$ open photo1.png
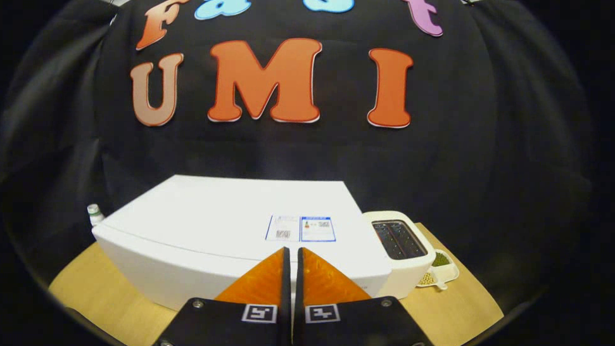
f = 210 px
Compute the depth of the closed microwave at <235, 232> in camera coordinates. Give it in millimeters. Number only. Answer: 223
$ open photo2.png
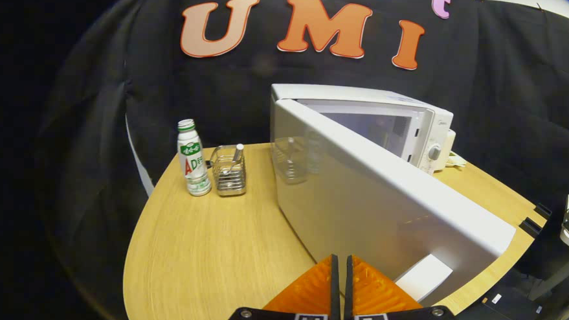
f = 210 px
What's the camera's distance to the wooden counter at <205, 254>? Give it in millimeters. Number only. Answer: 321
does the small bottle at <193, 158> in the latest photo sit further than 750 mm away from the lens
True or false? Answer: false
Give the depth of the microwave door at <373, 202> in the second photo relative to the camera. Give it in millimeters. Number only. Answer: 142
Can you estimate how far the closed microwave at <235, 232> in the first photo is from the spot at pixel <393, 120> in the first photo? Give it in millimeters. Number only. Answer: 558
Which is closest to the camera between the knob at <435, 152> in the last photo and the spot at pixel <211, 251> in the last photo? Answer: spot at pixel <211, 251> in the last photo
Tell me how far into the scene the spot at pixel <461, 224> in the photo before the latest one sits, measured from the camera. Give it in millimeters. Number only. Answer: 687
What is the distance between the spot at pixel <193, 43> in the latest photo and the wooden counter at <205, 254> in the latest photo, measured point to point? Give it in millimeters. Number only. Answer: 757
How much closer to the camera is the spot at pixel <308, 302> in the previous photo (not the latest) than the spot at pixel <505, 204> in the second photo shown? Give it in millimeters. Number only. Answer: 274
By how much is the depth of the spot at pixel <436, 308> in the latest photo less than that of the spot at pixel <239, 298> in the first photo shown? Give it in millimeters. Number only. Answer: 31
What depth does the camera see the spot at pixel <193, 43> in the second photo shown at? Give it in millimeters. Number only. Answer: 612
